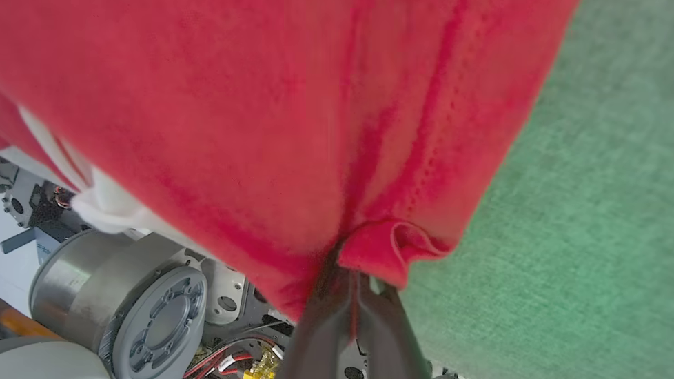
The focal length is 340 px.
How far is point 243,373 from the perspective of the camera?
401 mm

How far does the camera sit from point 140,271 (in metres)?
0.30

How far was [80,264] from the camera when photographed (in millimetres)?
296

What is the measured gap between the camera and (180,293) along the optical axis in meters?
0.33

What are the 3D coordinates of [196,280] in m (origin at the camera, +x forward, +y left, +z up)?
(0.347, 0.142, -0.093)

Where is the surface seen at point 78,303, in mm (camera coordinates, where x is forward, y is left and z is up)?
(281, 214, -95)

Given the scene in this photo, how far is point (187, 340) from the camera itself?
0.36m

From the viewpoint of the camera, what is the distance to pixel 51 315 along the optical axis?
0.28 metres

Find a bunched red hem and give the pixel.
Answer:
(391, 252)

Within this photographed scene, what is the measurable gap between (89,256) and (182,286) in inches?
3.20

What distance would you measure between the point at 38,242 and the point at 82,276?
23.5cm

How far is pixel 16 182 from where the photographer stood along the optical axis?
411 mm

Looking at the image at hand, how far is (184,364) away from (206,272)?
101mm

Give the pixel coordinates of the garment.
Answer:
(253, 79)

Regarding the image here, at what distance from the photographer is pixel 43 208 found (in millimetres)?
429
